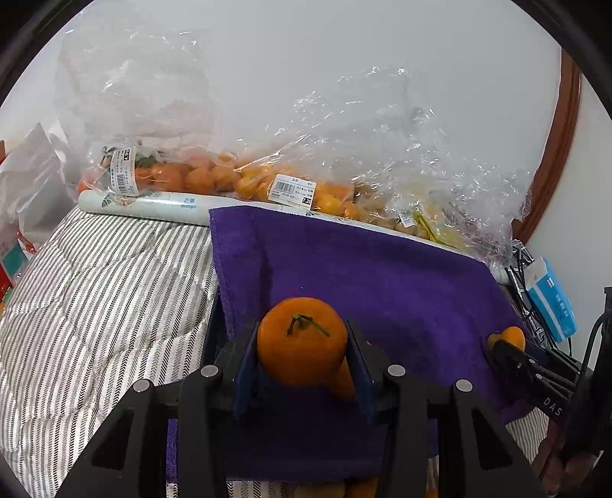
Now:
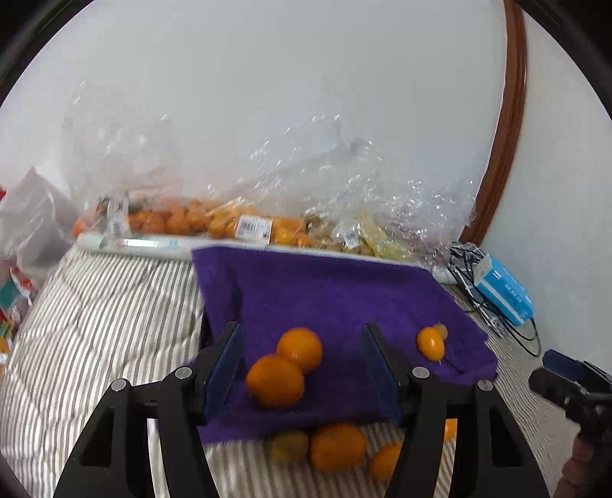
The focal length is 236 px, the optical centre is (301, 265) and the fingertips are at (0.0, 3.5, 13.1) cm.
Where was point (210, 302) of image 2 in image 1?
[227, 278]
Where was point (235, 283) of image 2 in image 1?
[263, 256]
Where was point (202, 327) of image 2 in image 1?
[214, 312]
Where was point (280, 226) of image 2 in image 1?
[324, 192]
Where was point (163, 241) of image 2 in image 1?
[177, 199]
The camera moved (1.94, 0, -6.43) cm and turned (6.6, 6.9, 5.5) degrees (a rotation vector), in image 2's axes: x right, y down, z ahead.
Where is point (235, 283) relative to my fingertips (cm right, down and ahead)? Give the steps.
In image 1: (263, 256)
Lens distortion: small
Without the rotation = (263, 256) rotated by (-6.6, -6.9, -5.5) degrees = (234, 289)
Parallax in y = 289 - 283 = 6 px, too small to triangulate
Depth ≈ 26.0 cm
Right of the camera ≈ -7.6 cm
Down from the camera ≈ 2.0 cm
From the fingertips = (right, down, depth) - fingertips = (-7.6, 2.0, 26.0) - (0.0, 3.5, 13.1) = (-7.6, -1.5, 12.9) cm
Between the fingers? no
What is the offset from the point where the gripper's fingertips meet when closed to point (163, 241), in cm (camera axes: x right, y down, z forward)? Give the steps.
In image 1: (177, 199)
Lens distortion: too large to triangulate
Depth ≈ 27.2 cm
Right of the camera ≈ -18.2 cm
Down from the camera ≈ -3.2 cm
From the fingertips = (right, down, depth) - fingertips = (-18.2, -3.2, 27.2) - (0.0, 3.5, 13.1) = (-18.2, -6.7, 14.1) cm
Between the fingers? no
